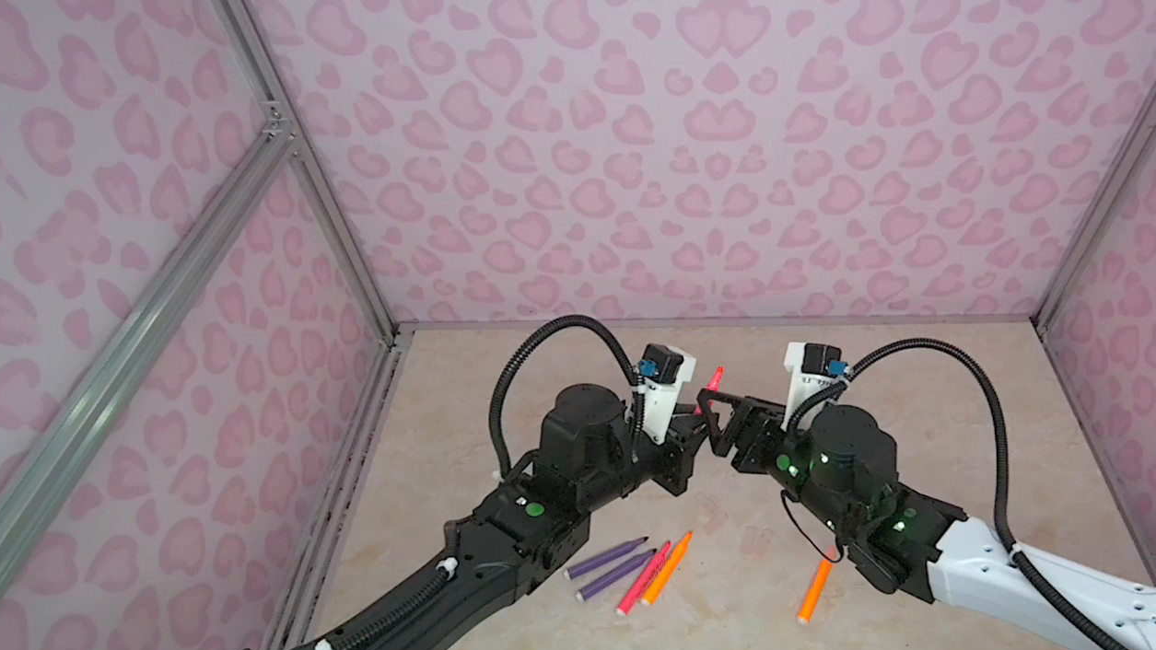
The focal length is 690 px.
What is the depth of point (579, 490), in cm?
59.1
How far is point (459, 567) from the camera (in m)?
0.521
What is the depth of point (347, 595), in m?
0.927
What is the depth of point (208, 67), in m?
0.820
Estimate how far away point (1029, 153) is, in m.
1.024
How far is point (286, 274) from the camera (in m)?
0.988
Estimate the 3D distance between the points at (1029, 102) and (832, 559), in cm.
72.0
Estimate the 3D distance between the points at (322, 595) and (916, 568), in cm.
78.5
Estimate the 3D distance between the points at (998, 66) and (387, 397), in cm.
104.8
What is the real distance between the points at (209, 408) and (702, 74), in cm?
75.4
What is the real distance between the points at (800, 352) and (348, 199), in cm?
77.8
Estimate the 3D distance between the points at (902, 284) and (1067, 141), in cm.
32.6
